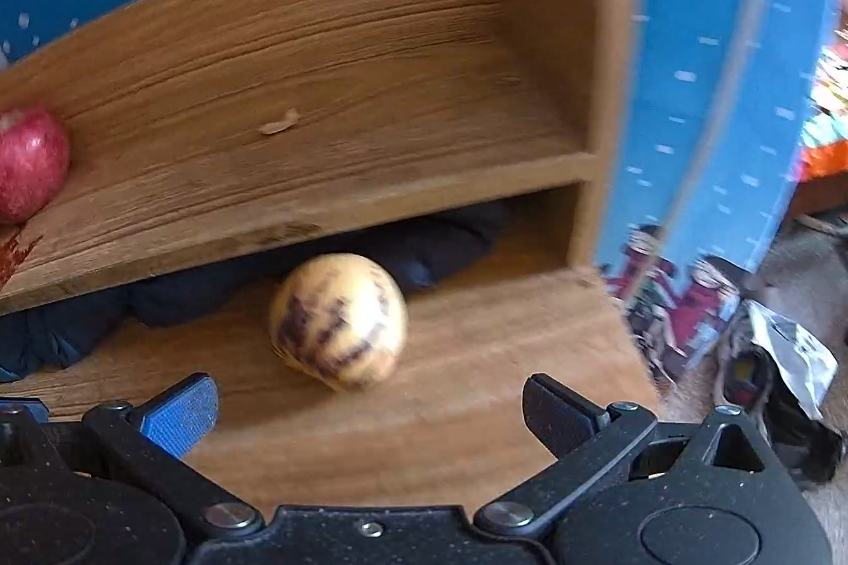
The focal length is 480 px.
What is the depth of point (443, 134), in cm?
18.0
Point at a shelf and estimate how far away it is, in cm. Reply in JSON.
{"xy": [301, 93], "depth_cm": 21.8}
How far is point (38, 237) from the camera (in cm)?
19.9
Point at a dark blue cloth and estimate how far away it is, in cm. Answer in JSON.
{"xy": [47, 334], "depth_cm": 21.5}
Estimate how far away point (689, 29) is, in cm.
18.7
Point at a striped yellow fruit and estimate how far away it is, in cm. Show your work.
Pixel: (337, 321)
Endpoints: (279, 286), (402, 350)
Size in pixels = sqrt((402 - 279)^2 + (350 - 286)^2) = 139 px
True size ≈ 5.1 cm
Depth = focal length * true size / size in pixels = 480 * 5.1 / 139 = 17.6 cm
